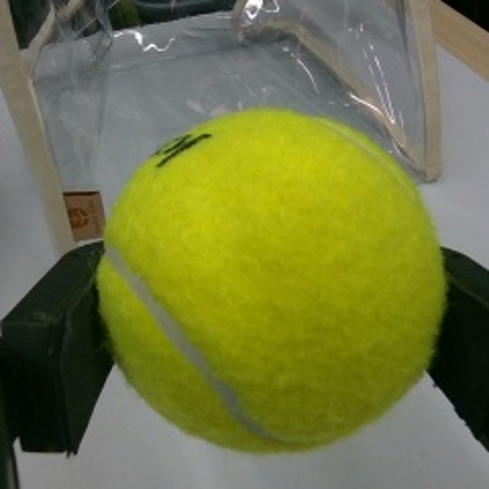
How far is the bag at (231,82) from the ball at (272,284)?
Answer: 331 millimeters.
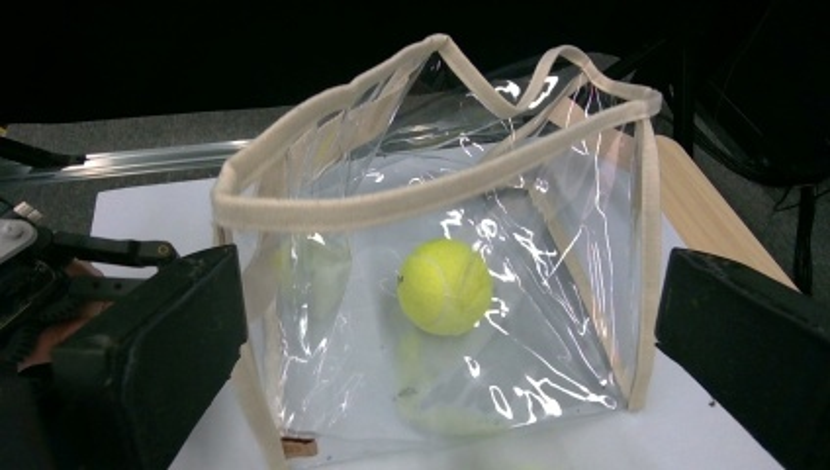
How far is the yellow tennis ball at (445,286) from the bag at (547,324)?
Answer: 105 millimeters.
